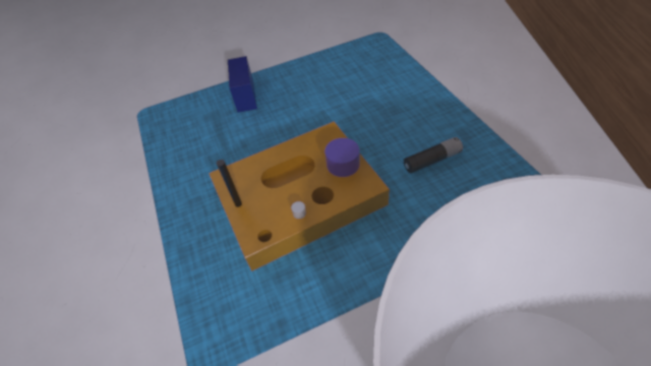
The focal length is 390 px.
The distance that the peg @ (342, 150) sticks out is 2 centimeters.
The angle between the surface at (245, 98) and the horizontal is 90°.
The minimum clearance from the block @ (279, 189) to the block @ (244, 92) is 10 centimeters.
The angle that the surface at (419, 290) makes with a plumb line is 20°.
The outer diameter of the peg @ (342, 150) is 3 centimeters.
